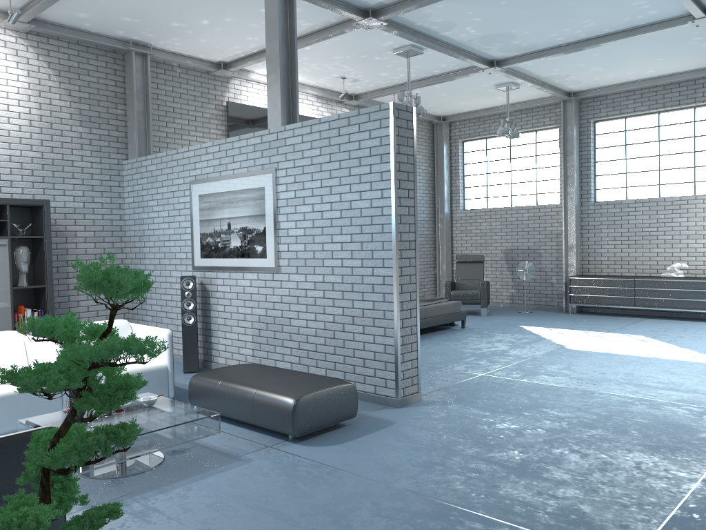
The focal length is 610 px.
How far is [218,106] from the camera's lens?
908 cm

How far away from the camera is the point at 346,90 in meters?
9.79

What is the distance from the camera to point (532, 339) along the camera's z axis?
8347 mm

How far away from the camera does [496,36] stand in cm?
795

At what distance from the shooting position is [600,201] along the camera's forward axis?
36.8ft

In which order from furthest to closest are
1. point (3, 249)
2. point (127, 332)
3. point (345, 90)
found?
point (345, 90), point (3, 249), point (127, 332)

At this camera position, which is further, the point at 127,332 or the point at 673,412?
the point at 127,332

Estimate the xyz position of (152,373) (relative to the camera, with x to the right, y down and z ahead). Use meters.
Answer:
(-1.69, 0.90, 5.13)

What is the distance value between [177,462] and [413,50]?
6.34 metres

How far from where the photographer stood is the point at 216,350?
6.75 meters

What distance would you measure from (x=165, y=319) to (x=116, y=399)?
19.2 ft

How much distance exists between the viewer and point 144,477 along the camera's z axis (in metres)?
3.64

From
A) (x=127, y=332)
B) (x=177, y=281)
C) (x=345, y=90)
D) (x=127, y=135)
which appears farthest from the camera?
(x=345, y=90)

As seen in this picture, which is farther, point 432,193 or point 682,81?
point 432,193

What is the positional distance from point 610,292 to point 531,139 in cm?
350

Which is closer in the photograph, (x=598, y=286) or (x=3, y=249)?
(x=3, y=249)

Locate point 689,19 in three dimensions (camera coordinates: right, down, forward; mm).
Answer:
(4016, -2929, 7305)

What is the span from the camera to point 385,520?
9.87 feet

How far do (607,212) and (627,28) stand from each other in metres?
3.99

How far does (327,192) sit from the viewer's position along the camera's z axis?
5.49 m

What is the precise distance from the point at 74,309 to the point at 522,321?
680 cm

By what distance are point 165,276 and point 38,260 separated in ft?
4.53

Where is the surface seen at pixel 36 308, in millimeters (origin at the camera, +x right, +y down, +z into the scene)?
(-3601, 498, 6951)
